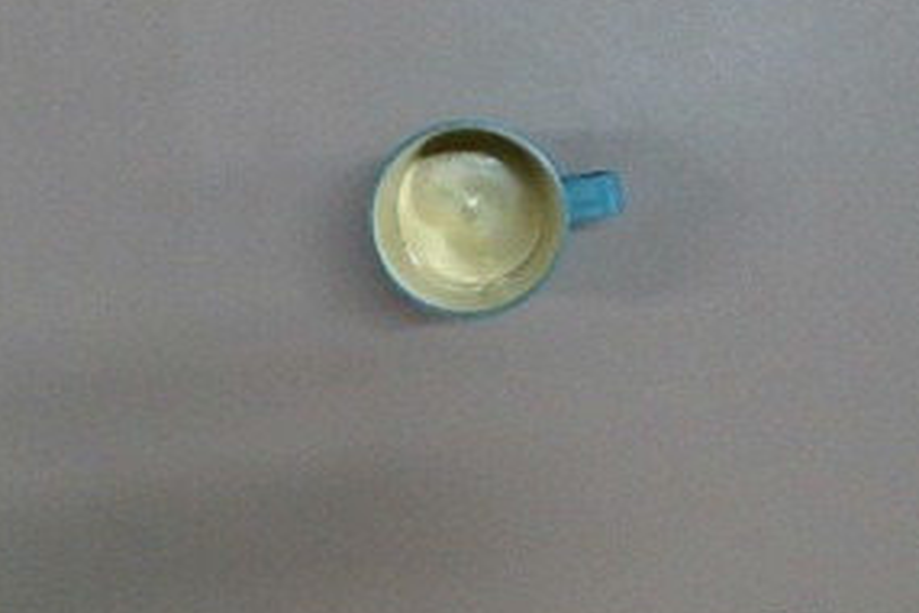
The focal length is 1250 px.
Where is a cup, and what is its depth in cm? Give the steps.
Position in the image: (472, 217)
Edge pixels: (379, 183), (558, 257)
Apparent size = √((558 − 379)² + (257 − 183)²) = 194 px
Real size ≈ 8.8 cm
Depth = focal length × real size / apparent size = 1250 × 8.8 / 194 = 56.7 cm
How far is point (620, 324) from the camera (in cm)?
61.1
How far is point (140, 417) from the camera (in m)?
0.614
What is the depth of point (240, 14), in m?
0.609
